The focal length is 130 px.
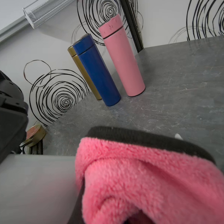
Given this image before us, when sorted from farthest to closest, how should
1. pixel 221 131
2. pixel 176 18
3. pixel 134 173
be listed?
pixel 176 18 → pixel 221 131 → pixel 134 173

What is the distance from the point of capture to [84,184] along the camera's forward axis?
0.223 feet

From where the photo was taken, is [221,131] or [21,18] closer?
[221,131]

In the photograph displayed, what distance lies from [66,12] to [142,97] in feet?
1.707

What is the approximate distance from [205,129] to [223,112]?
49 mm

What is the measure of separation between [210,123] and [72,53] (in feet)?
1.384

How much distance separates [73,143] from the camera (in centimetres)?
39.9

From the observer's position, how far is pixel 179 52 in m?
0.508

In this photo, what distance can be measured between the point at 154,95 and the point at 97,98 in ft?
0.784

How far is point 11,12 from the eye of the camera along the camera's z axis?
0.460 m

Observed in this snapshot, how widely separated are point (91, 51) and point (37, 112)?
444 millimetres

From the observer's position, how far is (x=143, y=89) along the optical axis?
424 millimetres

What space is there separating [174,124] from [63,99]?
55.4cm

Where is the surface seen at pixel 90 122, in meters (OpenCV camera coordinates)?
(-0.078, 0.037, 0.437)

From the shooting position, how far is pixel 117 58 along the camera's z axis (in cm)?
36.6

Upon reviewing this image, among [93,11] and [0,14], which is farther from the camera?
[93,11]

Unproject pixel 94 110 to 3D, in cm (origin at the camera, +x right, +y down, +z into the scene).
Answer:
(-7.2, -0.6, 49.3)

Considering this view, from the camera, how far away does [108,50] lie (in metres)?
0.363

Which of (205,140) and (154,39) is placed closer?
(205,140)

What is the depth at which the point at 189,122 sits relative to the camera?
0.270 m

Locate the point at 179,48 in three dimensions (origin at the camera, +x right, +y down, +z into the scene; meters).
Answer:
(0.264, -0.233, 0.528)

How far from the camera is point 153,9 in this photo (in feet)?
2.054

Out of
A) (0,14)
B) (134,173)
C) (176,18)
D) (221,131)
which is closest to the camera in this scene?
(134,173)
